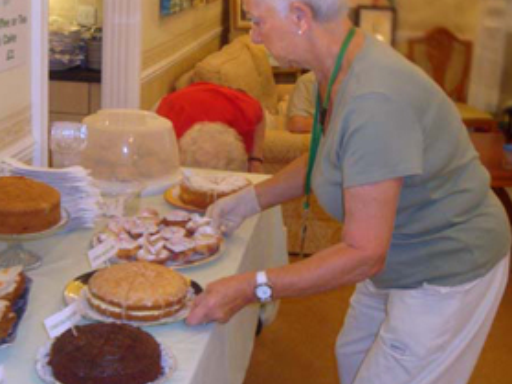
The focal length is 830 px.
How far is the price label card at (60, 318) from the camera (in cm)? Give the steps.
Edge pixels: (45, 330), (80, 309)
True size ~ 8.6 cm
Apparent size = sqrt((80 - 45)**2 + (330 - 309)**2) = 41 px
Depth = focal length * true size / apparent size = 830 * 8.6 / 41 = 174.1 cm
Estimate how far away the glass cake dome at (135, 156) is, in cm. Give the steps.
Edge pixels: (81, 152), (178, 151)
True size ~ 34.5 cm
Apparent size = sqrt((178 - 81)**2 + (152 - 151)**2) = 97 px
Depth = focal length * true size / apparent size = 830 * 34.5 / 97 = 295.2 cm
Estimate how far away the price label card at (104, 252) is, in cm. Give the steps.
Edge pixels: (89, 262), (117, 242)
True size ~ 9.0 cm
Apparent size = sqrt((117 - 89)**2 + (262 - 242)**2) = 34 px
Depth = focal length * true size / apparent size = 830 * 9.0 / 34 = 219.7 cm
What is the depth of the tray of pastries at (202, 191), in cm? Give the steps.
Edge pixels: (164, 197), (250, 181)
True size ~ 28.9 cm
Apparent size = sqrt((250 - 164)**2 + (197 - 181)**2) = 87 px
Depth = focal length * true size / apparent size = 830 * 28.9 / 87 = 275.7 cm
